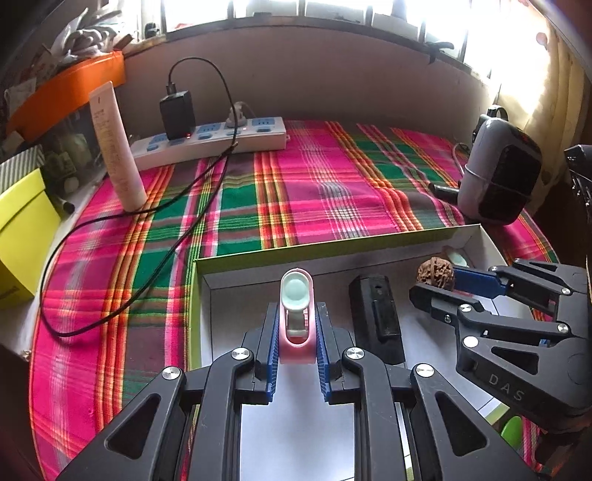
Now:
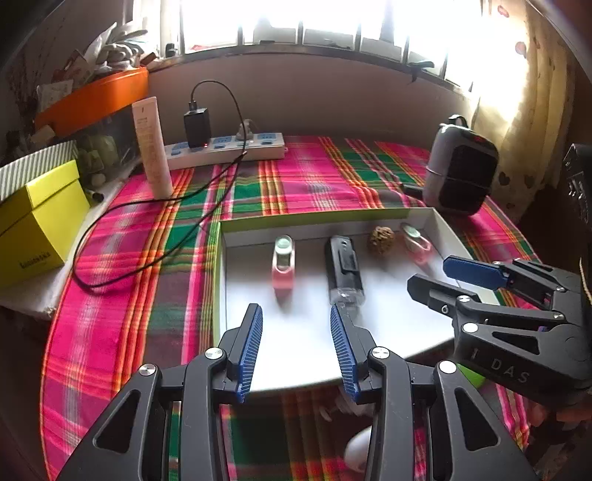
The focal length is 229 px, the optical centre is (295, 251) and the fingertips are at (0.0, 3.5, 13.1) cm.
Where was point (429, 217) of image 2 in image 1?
[473, 235]
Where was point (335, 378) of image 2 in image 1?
out of view
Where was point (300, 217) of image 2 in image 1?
[314, 247]
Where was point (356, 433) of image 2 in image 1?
out of view
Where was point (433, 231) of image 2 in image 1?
[477, 251]
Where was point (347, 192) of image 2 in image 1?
[371, 196]
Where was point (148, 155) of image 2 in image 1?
[110, 157]
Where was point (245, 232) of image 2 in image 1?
[235, 272]
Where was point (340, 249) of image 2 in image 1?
[375, 300]
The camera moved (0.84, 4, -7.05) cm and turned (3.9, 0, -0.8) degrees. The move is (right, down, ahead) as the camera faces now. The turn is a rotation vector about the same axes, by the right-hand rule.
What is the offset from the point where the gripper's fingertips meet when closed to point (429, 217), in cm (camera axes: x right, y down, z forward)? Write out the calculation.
In image 1: (473, 235)
Lens distortion: too large to triangulate
Depth by eye ≈ 24.2 cm
Right of the camera ≈ 16.2 cm
Down from the camera ≈ -4.1 cm
From the fingertips = (right, down, depth) − fingertips = (16.2, -4.1, 24.2) − (0.0, 3.5, 13.1) = (16.2, -7.6, 11.1) cm
Between the fingers? no
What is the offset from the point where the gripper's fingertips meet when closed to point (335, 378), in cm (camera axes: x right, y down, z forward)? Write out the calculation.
In image 1: out of view, so can't triangulate
Depth by eye ≈ 11.3 cm
Right of the camera ≈ 2.2 cm
Down from the camera ≈ 7.1 cm
From the fingertips = (right, down, depth) − fingertips = (2.2, 7.1, 11.3) − (0.0, 3.5, 13.1) = (2.2, 3.6, -1.8) cm
Between the fingers? no
